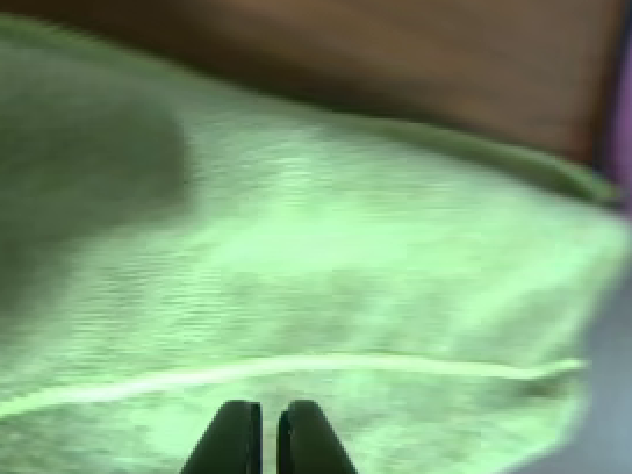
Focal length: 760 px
how far away is the spot at <263, 263> from the camera in this shot
A. 260 mm B. 97 mm C. 159 mm D. 59 mm
C

What's the distance from my viewpoint to the spot at <138, 352>?
A. 141 mm B. 216 mm
A

Tell me how far into the scene the spot at <523, 10> sits, measured from the camera.
A. 527 mm B. 259 mm
B

Compare the depth of the spot at <261, 189> and the spot at <242, 365>; which is closer to the camera?
A. the spot at <261, 189> B. the spot at <242, 365>
A

Kindly provide the distance between the spot at <412, 177> and the spot at <138, 352>.
A. 17 mm B. 8 mm C. 36 mm D. 78 mm
D

Along the viewing direction, how far away is the spot at <217, 161>?
A. 543 mm B. 67 mm C. 134 mm D. 270 mm
C

